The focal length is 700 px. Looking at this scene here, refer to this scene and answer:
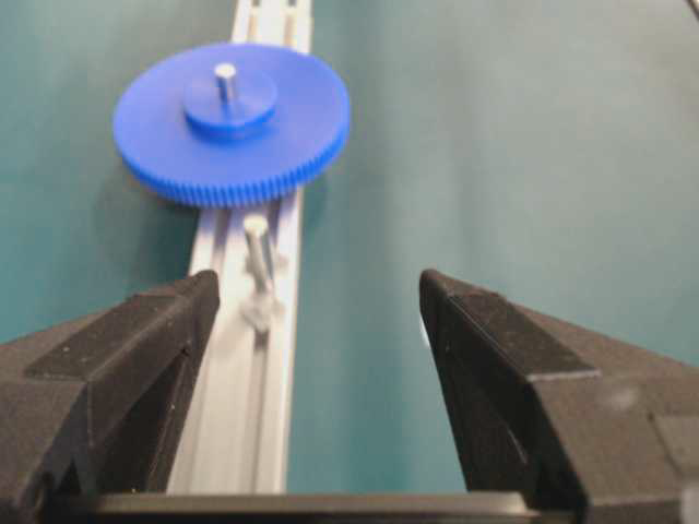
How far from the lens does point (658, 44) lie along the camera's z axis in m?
0.586

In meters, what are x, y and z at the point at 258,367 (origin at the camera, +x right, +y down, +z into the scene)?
(-0.041, 0.058, 0.365)

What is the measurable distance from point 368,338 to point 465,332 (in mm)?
276

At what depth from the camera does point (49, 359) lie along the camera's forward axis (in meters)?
0.103

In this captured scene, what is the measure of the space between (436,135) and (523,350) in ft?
1.383

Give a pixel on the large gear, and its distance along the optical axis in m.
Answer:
[232,121], 0.430 m

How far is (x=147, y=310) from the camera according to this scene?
0.421 feet

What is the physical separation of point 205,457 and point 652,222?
12.50 inches

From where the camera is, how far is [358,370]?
385mm

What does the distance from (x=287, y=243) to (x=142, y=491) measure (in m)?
0.292

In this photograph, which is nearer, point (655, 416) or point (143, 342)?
point (655, 416)

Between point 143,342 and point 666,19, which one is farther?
point 666,19

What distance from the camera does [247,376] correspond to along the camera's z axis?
1.167 ft

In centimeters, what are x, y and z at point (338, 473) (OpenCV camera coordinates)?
(0.1, 10.8, 34.8)

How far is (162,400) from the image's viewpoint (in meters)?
0.136

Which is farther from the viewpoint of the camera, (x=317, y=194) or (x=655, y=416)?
(x=317, y=194)

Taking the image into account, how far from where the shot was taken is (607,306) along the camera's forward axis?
16.14 inches

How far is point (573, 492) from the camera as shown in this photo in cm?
8.6
